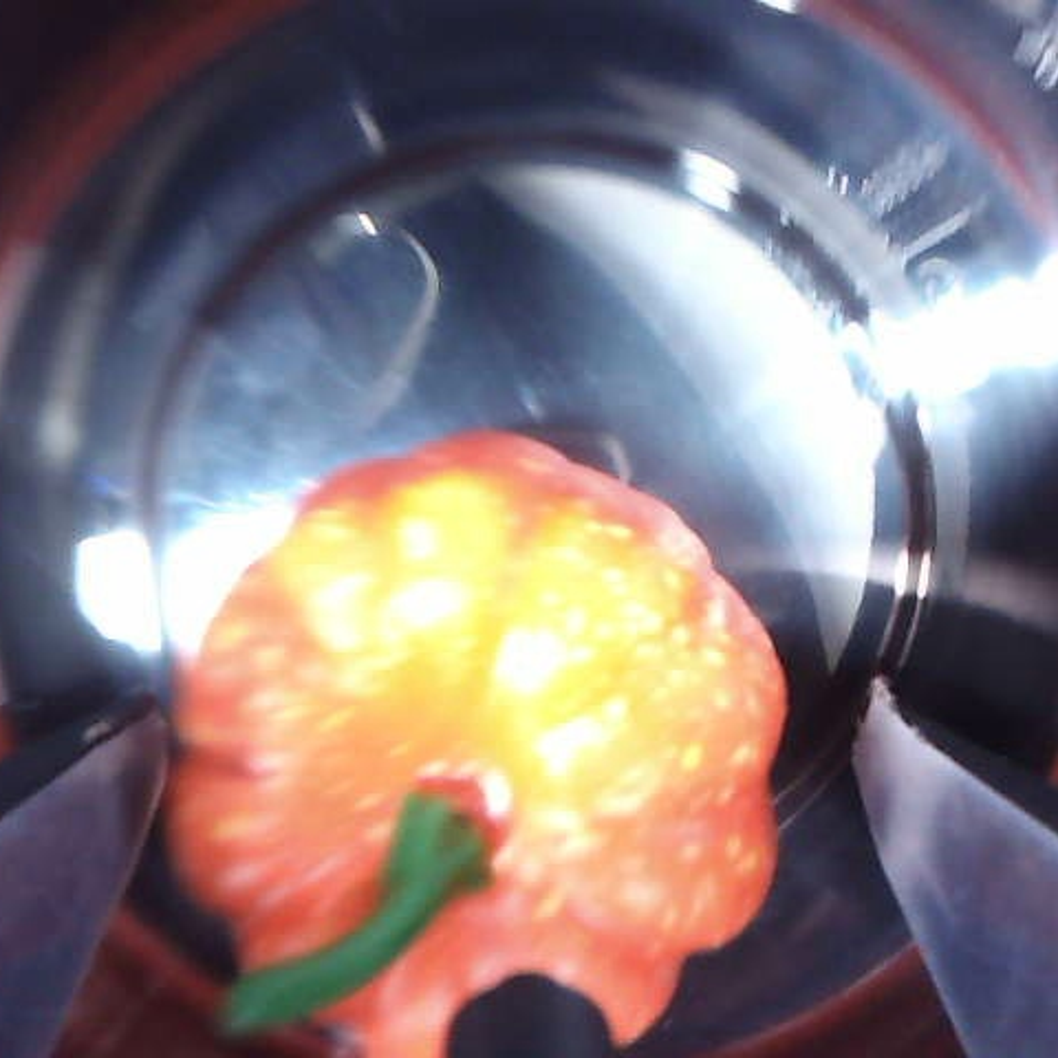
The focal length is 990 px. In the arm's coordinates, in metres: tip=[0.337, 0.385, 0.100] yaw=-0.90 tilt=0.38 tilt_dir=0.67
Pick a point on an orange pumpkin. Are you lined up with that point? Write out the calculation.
Orange pumpkin: at (477, 640)
Spot straight below the gripper: (512, 718)
Gap right in the image ≈ -0.004 m
Gap up in the image ≈ 0.014 m
Image right, in the arm's axes = (cos(yaw), sin(yaw)) = (cos(-0.90), sin(-0.90)) = (0.622, -0.783)
Image up, in the arm's axes = (-sin(yaw), cos(yaw)) = (0.783, 0.622)
Move = gap right · image right + gap up · image up = -0.004 · (0.622, -0.783) + 0.014 · (0.783, 0.622) = (0.008, 0.012) m
New position = tip + move = (0.337, 0.385) + (0.008, 0.012) = (0.345, 0.397) m
Length of the move = √(0.008² + 0.012²) = 0.014 m
Lined up (within 0.02 m)? 0.014 < 0.02, so yes
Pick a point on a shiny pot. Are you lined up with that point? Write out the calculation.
Shiny pot: at (673, 265)
Spot straight below the gripper: (512, 718)
Gap right in the image ≈ 0.022 m
Gap up in the image ≈ 0.063 m
Image right, in the arm's axes = (cos(yaw), sin(yaw)) = (cos(-0.90), sin(-0.90)) = (0.622, -0.783)
Image up, in the arm's axes = (-sin(yaw), cos(yaw)) = (0.783, 0.622)
Move = gap right · image right + gap up · image up = 0.022 · (0.622, -0.783) + 0.063 · (0.783, 0.622) = (0.063, 0.022) m
New position = tip + move = (0.337, 0.385) + (0.063, 0.022) = (0.400, 0.407) m
Length of the move = √(0.063² + 0.022²) = 0.067 m
Lined up (within 0.02 m)? 0.067 ≥ 0.02, so no
